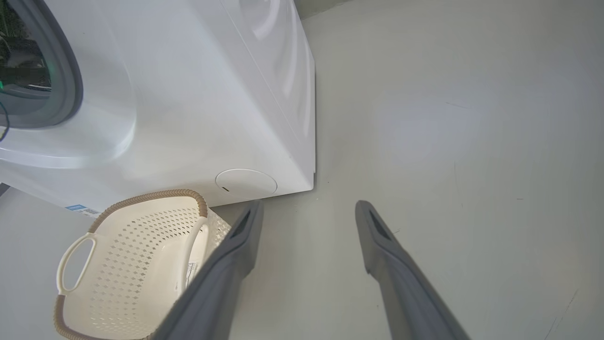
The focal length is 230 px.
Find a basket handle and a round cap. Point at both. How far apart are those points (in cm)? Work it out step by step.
Basket handle: pixel (71, 260), depth: about 41.6 cm
Round cap: pixel (245, 181), depth: about 40.0 cm
Offset across the image: about 37.4 cm
Depth offset = 41.6 - 40.0 = 1.6 cm
Distance = sqrt(offset across the image^2 + depth offset^2) = sqrt(37.4^2 + 1.6^2) = 37.4 cm
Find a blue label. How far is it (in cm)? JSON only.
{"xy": [78, 207], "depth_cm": 50.6}
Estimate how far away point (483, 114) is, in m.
0.40
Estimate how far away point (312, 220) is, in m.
0.42
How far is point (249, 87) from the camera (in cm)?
25.1
